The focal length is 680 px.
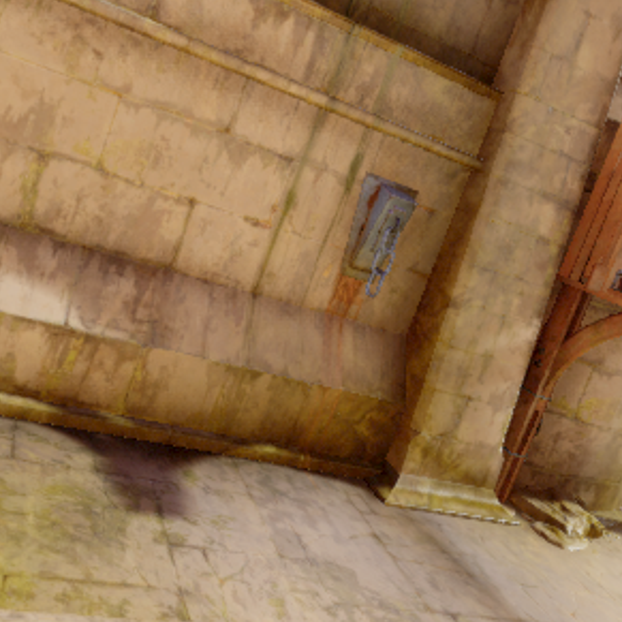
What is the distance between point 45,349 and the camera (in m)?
5.19

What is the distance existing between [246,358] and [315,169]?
5.71 ft

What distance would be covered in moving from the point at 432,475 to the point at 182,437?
240 cm

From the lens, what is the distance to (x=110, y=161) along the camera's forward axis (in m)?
5.29

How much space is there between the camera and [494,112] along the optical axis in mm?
6381

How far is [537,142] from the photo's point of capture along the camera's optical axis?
629 centimetres

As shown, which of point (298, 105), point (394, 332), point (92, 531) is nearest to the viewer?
point (92, 531)

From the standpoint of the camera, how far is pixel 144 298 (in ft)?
18.3

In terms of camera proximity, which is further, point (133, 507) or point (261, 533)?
point (261, 533)

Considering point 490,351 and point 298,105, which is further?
point 490,351

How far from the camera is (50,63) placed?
193 inches

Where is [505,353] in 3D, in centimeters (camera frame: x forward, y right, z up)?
(664, 184, -37)

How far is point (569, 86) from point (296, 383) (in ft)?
12.3

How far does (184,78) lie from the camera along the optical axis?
5.28m

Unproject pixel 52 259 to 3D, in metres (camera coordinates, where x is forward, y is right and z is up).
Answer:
(5.28, -2.03, 0.42)

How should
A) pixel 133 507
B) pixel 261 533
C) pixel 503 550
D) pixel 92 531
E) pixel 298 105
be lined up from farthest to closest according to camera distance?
pixel 503 550 → pixel 298 105 → pixel 261 533 → pixel 133 507 → pixel 92 531

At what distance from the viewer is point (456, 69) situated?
613 centimetres

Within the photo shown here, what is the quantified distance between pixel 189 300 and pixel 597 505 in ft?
17.6

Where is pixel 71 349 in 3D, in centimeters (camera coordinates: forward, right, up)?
(526, -184, -27)

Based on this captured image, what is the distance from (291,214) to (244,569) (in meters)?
2.90

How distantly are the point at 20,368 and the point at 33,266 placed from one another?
0.78 metres

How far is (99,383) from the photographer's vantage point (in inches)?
214

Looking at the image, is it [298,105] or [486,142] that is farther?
[486,142]
